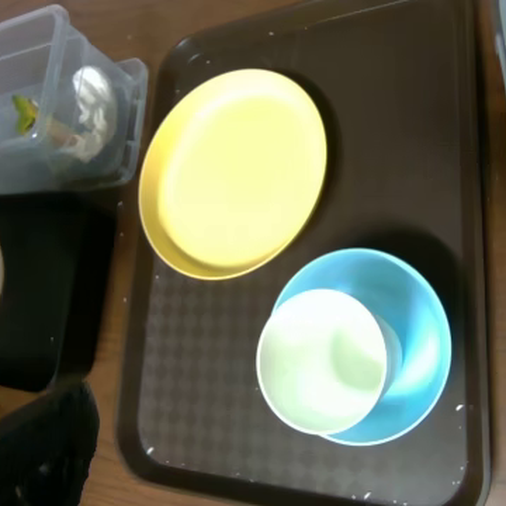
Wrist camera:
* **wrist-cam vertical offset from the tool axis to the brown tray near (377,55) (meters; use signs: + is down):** -0.06
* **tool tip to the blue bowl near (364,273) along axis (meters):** 0.21
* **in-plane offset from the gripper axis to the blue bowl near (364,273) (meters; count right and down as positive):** (0.03, 0.07)
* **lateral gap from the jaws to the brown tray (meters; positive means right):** 0.05
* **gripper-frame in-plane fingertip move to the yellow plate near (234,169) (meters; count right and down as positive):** (-0.07, 0.03)
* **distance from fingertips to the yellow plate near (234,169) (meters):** 0.33
